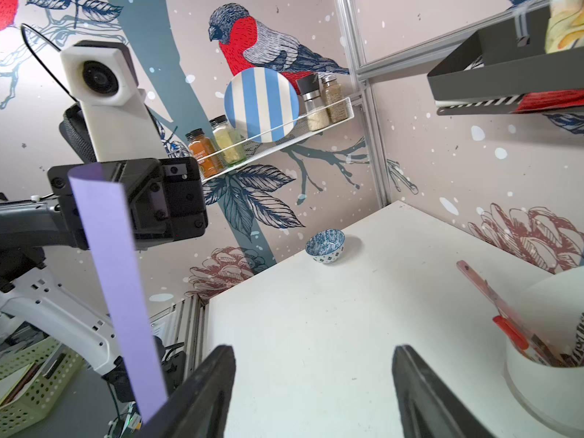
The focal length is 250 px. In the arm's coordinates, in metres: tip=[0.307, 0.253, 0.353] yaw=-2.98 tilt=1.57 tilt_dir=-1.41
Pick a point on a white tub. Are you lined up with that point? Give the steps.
White tub: at (582, 349)
Going straight down, the gripper lands: below the picture
Offset right in the picture ≈ 0.272 m
Offset up in the picture ≈ 0.141 m
Picture right, in the arm's axes = (cos(yaw), sin(yaw)) = (cos(-2.98), sin(-2.98)) = (-0.987, -0.161)
Picture up, in the arm's axes = (-sin(yaw), cos(yaw)) = (0.161, -0.987)
Move = offset right * picture right + offset up * picture up = 0.272 * (-0.987, -0.161) + 0.141 * (0.161, -0.987) = (-0.246, -0.183) m
Goal = tip + move = (0.307, 0.253) + (-0.246, -0.183) = (0.061, 0.070) m
Length of the move = sqrt((-0.246)^2 + (-0.183)^2) = 0.307 m
Lined up (within 0.02 m)? 0.307 >= 0.02, so no
